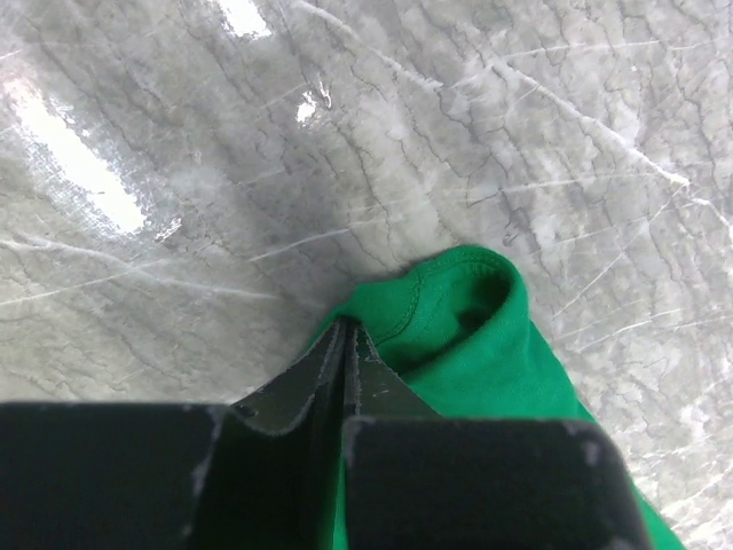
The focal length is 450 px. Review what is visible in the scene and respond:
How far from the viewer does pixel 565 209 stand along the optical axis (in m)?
0.157

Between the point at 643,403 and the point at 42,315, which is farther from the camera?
the point at 643,403

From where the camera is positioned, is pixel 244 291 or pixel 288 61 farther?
pixel 244 291

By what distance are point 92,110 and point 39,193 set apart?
0.026 metres

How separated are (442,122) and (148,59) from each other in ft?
0.267

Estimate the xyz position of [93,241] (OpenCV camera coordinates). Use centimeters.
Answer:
(-7.6, -1.0, 12.4)

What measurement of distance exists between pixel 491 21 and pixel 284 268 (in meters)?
0.094

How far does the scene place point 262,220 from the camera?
13.3cm

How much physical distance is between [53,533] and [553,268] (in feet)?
0.543

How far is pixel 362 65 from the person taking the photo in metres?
0.123

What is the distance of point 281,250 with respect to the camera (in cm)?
13.8

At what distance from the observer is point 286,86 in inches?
4.75

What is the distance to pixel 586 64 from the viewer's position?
138mm

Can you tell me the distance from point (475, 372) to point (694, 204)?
0.351ft

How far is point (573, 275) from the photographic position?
0.169 metres

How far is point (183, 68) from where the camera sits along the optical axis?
0.113 m

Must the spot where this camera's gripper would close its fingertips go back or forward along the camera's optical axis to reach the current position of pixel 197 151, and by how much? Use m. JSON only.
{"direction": "back", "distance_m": 0.028}

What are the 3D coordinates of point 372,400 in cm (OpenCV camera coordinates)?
(0.1, 2.3, 8.2)

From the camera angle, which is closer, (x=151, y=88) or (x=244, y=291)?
(x=151, y=88)

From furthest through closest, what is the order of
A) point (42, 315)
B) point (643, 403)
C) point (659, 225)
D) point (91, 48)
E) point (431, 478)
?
point (643, 403), point (659, 225), point (42, 315), point (91, 48), point (431, 478)

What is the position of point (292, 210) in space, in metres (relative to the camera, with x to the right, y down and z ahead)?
(-0.022, -0.020, 0.134)

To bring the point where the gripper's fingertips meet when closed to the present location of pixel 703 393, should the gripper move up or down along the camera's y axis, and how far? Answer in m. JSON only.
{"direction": "down", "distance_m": 0.039}

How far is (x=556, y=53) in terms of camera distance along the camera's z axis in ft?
0.443

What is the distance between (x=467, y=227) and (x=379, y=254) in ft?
0.103

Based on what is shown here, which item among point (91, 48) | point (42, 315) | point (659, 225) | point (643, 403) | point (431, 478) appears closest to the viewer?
point (431, 478)

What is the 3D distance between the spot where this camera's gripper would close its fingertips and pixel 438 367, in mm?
35

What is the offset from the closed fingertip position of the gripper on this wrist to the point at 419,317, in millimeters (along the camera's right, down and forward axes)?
(24, -4, 3)
